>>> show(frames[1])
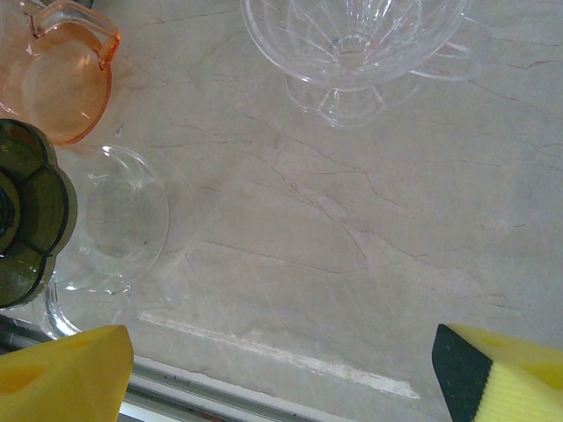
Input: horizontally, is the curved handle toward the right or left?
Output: Right
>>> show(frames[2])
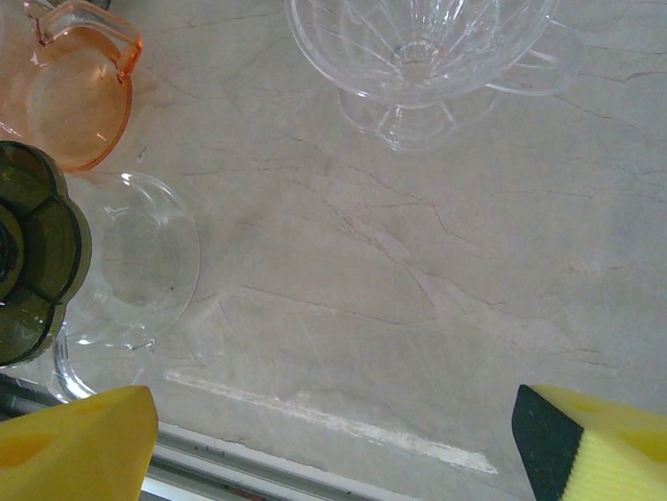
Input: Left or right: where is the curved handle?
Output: Right
